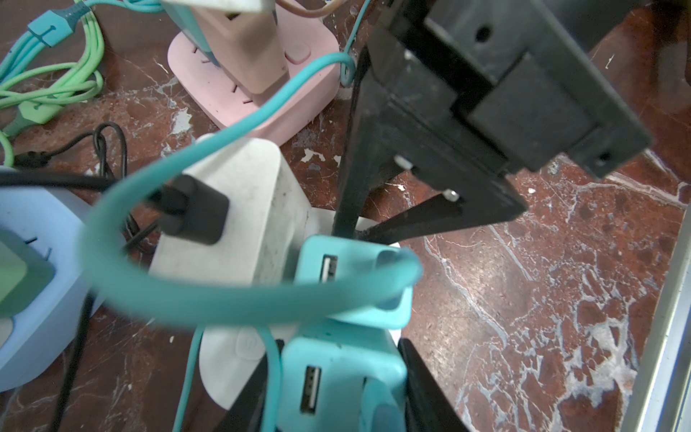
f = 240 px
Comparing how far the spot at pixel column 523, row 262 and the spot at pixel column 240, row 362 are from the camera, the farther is the spot at pixel column 523, row 262.
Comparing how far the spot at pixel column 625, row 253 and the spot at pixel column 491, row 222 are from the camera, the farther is the spot at pixel column 625, row 253.
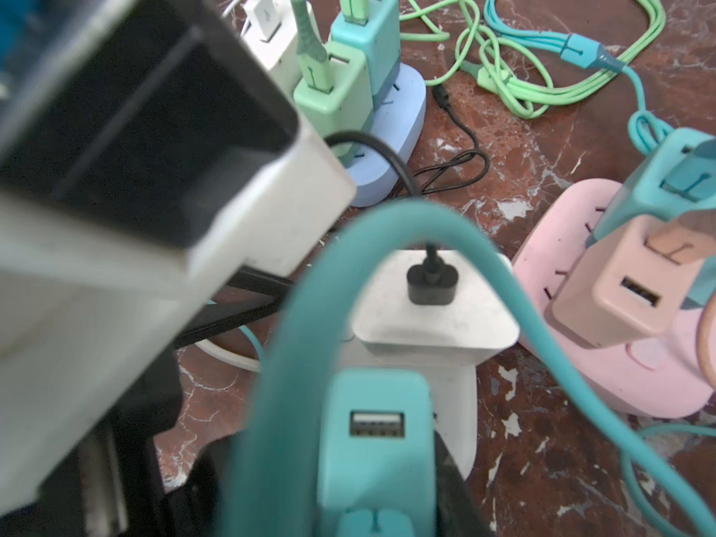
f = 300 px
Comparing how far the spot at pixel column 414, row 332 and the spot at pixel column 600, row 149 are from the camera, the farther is the spot at pixel column 600, row 149.
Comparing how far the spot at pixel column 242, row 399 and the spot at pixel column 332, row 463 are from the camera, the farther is the spot at pixel column 242, row 399.
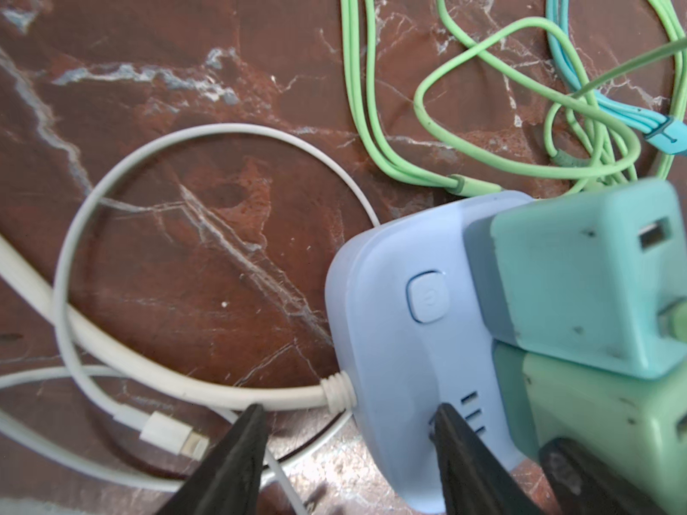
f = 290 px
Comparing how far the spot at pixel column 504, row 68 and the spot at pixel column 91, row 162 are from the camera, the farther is the spot at pixel column 504, row 68.
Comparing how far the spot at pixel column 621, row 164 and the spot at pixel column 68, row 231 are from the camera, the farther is the spot at pixel column 621, row 164.
